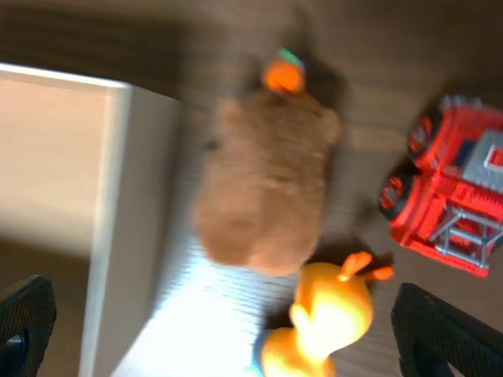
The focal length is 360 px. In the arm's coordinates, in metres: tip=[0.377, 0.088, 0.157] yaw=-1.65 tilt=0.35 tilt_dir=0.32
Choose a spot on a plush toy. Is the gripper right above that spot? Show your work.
Plush toy: at (261, 193)
Spot straight below the gripper: (243, 229)
Gap right in the picture: about 0.008 m
Gap up in the picture: about 0.020 m
Picture right, in the arm's axes = (cos(yaw), sin(yaw)) = (cos(-1.65), sin(-1.65)) = (-0.079, -0.997)
Picture up, in the arm's axes = (-sin(yaw), cos(yaw)) = (0.997, -0.079)
Move = gap right * picture right + gap up * picture up = 0.008 * (-0.079, -0.997) + 0.020 * (0.997, -0.079) = (0.019, -0.010) m
Target = tip + move = (0.377, 0.088) + (0.019, -0.010) = (0.396, 0.078) m
Length of the move = sqrt(0.019^2 + (-0.010)^2) = 0.021 m
Lined up (within 0.02 m)? 0.021 >= 0.02, so no
